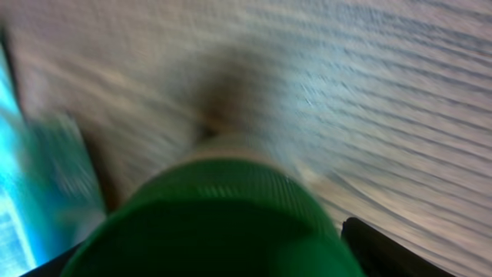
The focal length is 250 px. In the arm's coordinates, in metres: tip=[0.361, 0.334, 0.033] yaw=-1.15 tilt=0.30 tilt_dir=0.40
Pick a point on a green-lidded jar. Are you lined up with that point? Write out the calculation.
Green-lidded jar: at (224, 218)
Where the gripper would land: (243, 195)
Gap right in the image ≈ -0.005 m
Gap up in the image ≈ 0.018 m, after correcting for the viewing angle (in raw pixels, the point is below the landing spot)
Image right, in the arm's axes = (cos(yaw), sin(yaw)) = (cos(-1.15), sin(-1.15)) = (0.408, -0.913)
Image up, in the arm's axes = (-sin(yaw), cos(yaw)) = (0.913, 0.408)
Move = gap right × image right + gap up × image up = -0.005 × (0.408, -0.913) + 0.018 × (0.913, 0.408) = (0.014, 0.012) m
Goal = tip + move = (0.361, 0.334) + (0.014, 0.012) = (0.375, 0.346) m
Distance to move = √(0.014² + 0.012²) = 0.018 m
Lined up (within 0.02 m)? 0.018 < 0.02, so yes
